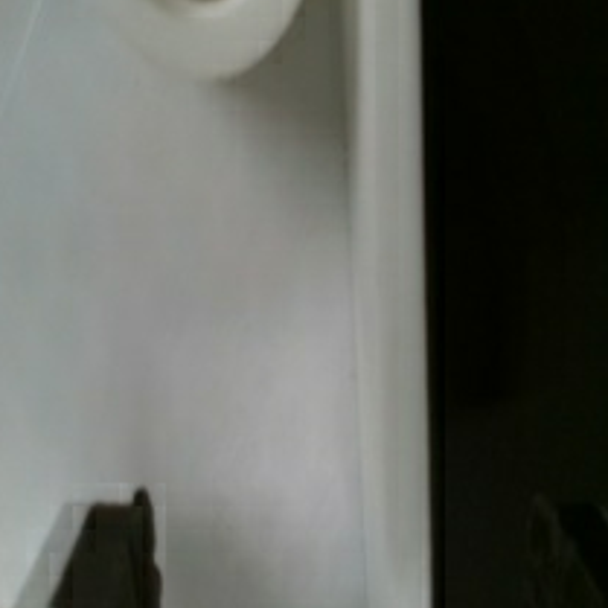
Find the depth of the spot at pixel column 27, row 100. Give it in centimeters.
8.5 centimetres.
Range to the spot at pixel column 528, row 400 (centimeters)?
9.1 centimetres.
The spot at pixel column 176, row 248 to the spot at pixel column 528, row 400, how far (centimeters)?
7.2 centimetres.
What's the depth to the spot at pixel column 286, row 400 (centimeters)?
9.9 centimetres.
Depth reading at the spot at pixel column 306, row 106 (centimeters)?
8.8 centimetres.
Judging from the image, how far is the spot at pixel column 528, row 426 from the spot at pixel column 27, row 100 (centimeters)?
10.2 centimetres.
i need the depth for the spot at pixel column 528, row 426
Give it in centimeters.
9.2 centimetres.
